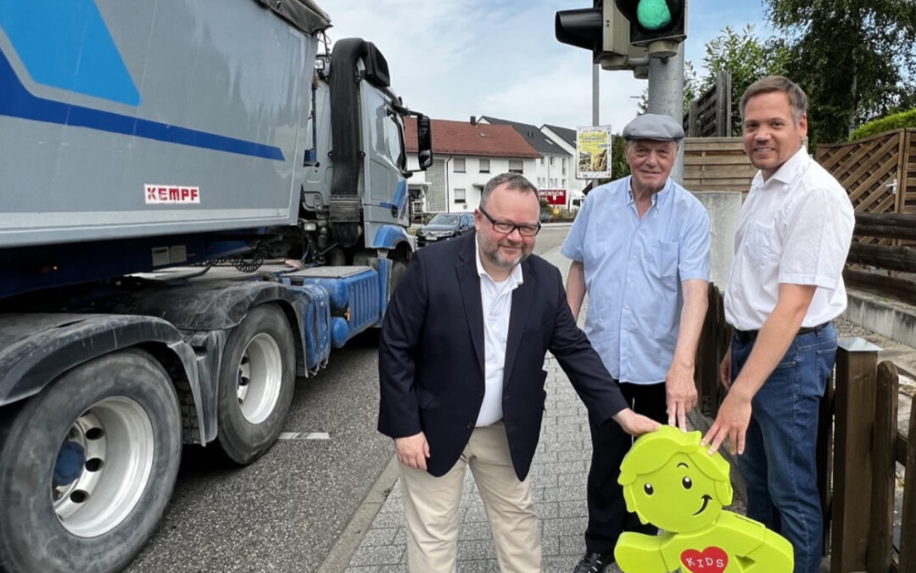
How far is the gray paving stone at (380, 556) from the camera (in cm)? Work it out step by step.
Endpoints: (348, 564), (406, 559)
True span: about 28.0 cm
Span in pixels = sqrt((406 - 348)^2 + (564 - 559)^2) = 58 px
Focal length: about 640 px
Distance = focal length * true span / span in pixels = 640 * 28.0 / 58 = 309.0 cm
